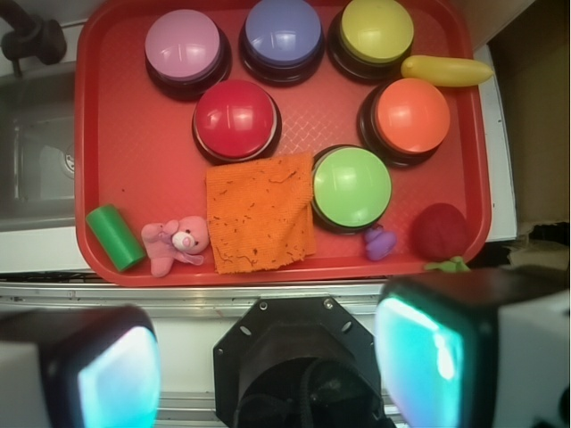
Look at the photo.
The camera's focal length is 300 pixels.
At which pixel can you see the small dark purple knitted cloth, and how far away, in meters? not visible
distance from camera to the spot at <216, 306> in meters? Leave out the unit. 0.278
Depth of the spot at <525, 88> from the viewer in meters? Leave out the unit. 0.273
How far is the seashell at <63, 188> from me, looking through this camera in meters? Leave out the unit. not in the image
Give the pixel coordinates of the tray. <134, 177>
